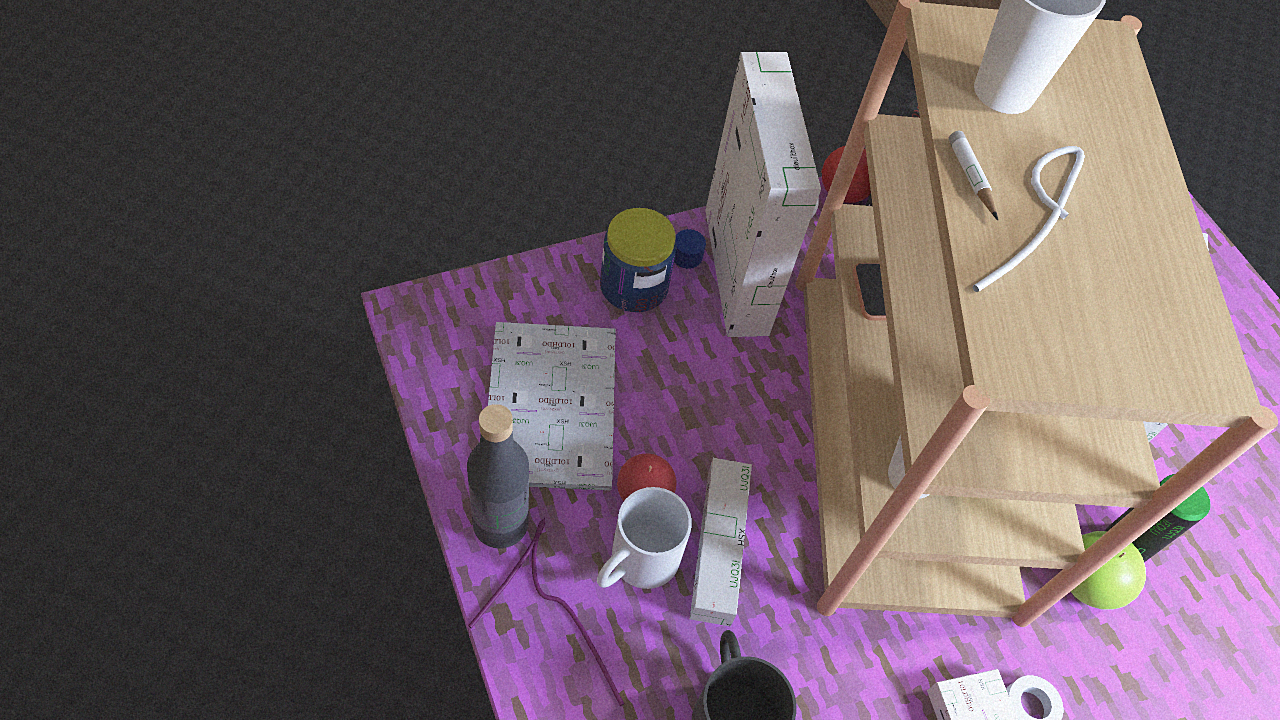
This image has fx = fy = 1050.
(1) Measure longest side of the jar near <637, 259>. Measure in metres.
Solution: 0.124m end to end.
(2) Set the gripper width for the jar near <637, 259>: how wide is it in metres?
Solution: 0.082m wide.
